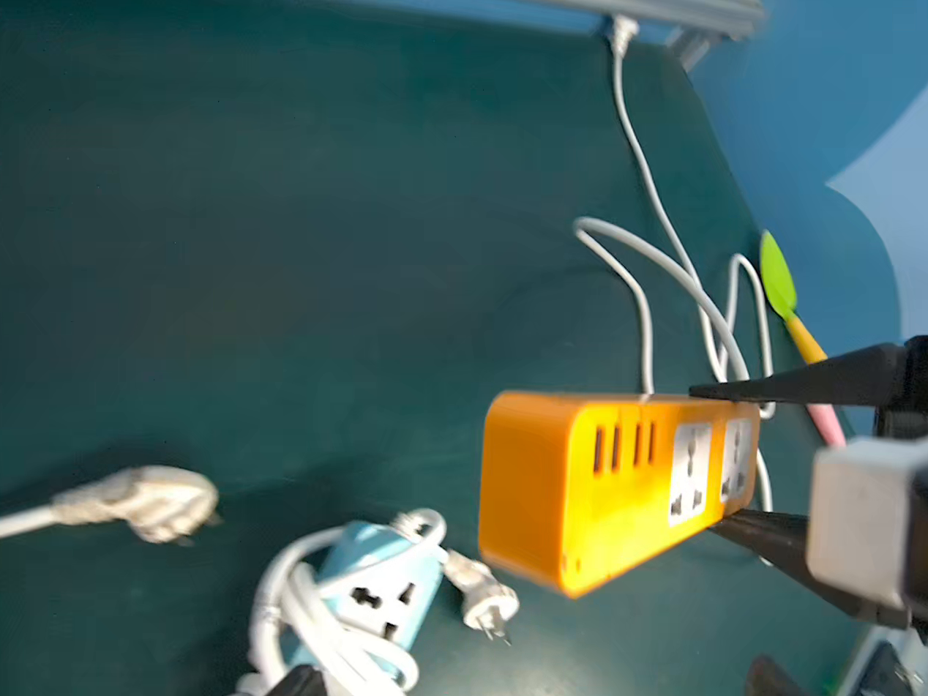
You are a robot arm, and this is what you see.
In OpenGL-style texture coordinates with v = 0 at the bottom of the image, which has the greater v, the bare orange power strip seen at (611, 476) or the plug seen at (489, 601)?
the bare orange power strip
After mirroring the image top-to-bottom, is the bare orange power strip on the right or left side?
right
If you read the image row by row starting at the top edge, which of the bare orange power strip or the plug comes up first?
the bare orange power strip
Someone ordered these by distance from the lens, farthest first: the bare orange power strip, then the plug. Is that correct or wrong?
wrong
